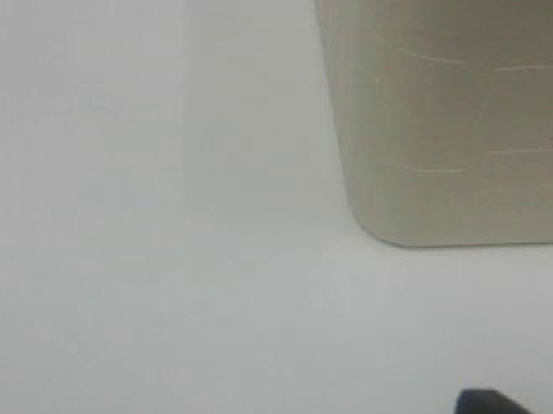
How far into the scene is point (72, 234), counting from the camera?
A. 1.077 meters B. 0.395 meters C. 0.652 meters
B.
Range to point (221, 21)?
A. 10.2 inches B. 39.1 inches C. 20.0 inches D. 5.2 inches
C.
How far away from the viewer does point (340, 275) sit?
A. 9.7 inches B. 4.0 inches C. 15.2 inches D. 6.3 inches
C.
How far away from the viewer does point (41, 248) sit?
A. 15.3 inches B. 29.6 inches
A.
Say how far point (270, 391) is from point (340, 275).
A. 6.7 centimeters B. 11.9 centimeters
A.
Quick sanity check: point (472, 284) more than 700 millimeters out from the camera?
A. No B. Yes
A.
